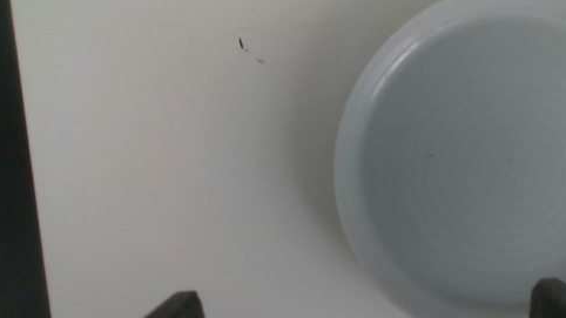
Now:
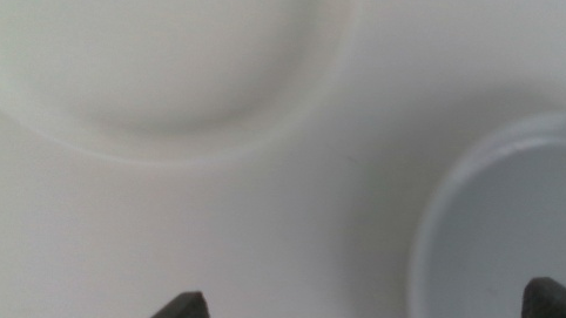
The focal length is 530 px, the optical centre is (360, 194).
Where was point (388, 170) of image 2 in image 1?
out of view
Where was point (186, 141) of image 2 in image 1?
out of view
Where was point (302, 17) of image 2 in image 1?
out of view
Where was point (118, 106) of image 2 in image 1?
out of view
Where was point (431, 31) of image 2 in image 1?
out of view
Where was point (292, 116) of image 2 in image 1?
out of view
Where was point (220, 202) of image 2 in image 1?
out of view
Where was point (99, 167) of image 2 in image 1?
out of view
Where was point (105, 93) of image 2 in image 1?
out of view
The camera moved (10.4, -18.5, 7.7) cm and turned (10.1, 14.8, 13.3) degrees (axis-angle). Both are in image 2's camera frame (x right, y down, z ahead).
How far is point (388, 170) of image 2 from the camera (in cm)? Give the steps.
In image 1: out of view, so can't triangulate
Depth by eye ~ 26.2 cm
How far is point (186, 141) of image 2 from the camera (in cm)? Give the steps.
In image 1: out of view, so can't triangulate
Depth by eye ~ 24.0 cm
